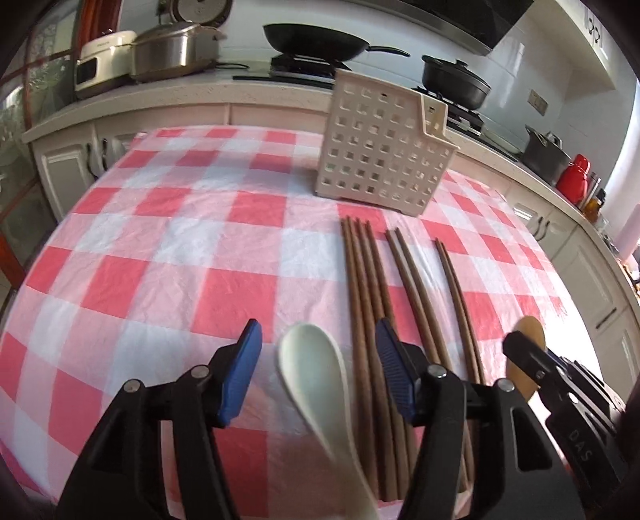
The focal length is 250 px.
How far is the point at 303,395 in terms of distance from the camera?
5.28 inches

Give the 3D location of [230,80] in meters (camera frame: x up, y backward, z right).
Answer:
(0.375, -0.380, -0.182)

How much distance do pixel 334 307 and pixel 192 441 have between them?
0.14 metres

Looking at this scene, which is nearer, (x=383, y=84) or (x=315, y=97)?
(x=383, y=84)

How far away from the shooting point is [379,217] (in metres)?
0.28

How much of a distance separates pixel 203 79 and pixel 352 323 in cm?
58.1

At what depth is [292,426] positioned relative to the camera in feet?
0.39

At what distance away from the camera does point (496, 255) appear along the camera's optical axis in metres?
0.29

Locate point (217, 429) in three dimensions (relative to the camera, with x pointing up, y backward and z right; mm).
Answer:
(-94, -108, -57)

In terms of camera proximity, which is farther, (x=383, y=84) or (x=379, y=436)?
(x=383, y=84)

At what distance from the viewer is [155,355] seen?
0.418 feet

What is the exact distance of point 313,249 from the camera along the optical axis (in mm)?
220

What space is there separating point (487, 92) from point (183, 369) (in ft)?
3.05

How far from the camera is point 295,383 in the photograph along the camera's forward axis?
0.453 feet

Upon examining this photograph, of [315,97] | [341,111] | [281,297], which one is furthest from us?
[315,97]

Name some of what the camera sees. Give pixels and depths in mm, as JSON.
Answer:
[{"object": "red-and-white checked tablecloth", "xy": [160, 248], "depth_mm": 186}, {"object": "perforated cream basket", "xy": [380, 160], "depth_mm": 245}, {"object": "brown chopsticks", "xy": [370, 304], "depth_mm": 187}]

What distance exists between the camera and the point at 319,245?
0.737ft

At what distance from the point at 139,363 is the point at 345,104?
0.891ft
